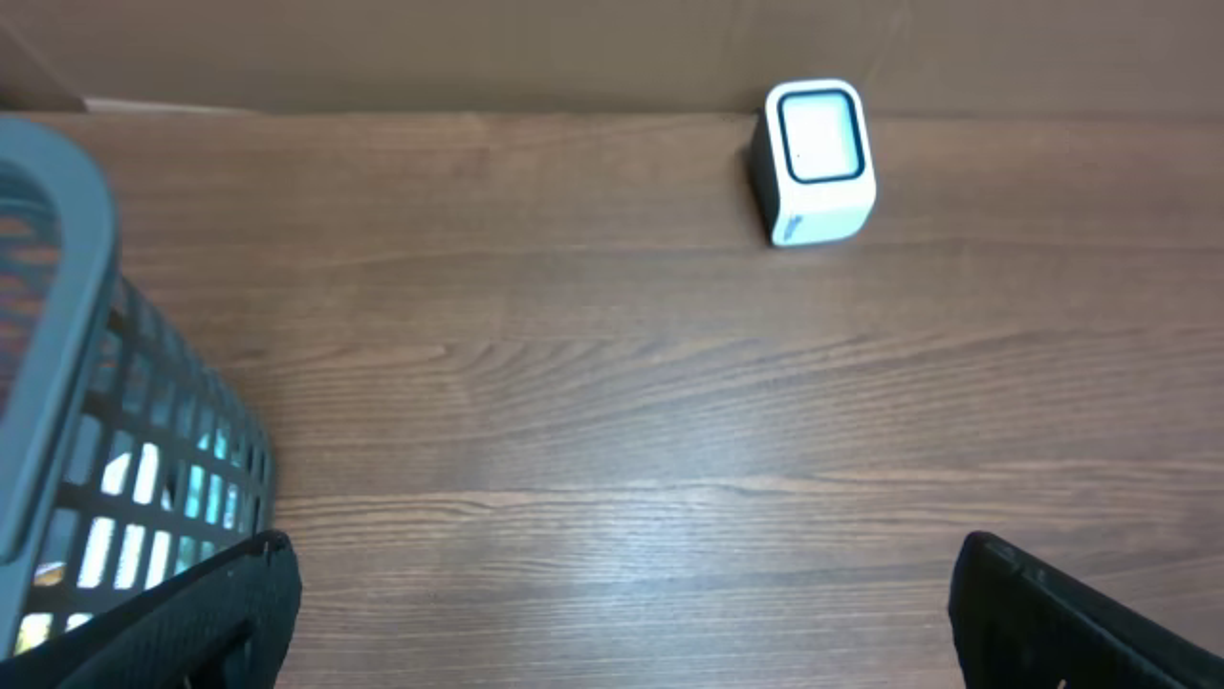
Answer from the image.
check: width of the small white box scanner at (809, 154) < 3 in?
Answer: no
